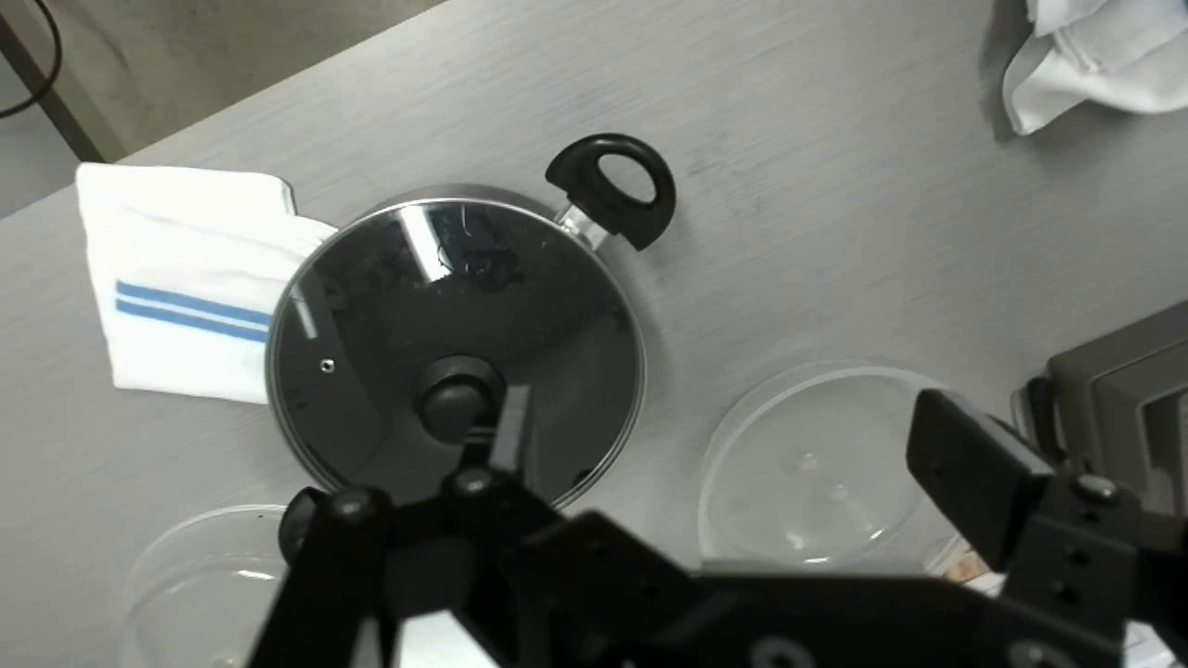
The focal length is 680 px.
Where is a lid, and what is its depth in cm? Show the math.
Location: (548, 315)
Edges: (268, 343), (642, 356)
Span in the image = √((642 - 268)² + (356 - 343)²) = 374 px
True span ≈ 24.0 cm
Distance = focal length × true span / span in the image = 680 × 24.0 / 374 = 43.6 cm
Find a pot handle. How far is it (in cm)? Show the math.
Location: (651, 222)
Edges: (572, 143), (669, 224)
Span in the image = √((669 - 572)² + (224 - 143)²) = 126 px
True span ≈ 7.9 cm
Distance = focal length × true span / span in the image = 680 × 7.9 / 126 = 42.6 cm
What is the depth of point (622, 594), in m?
0.084
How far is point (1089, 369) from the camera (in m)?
0.559
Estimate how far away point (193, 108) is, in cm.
126.3
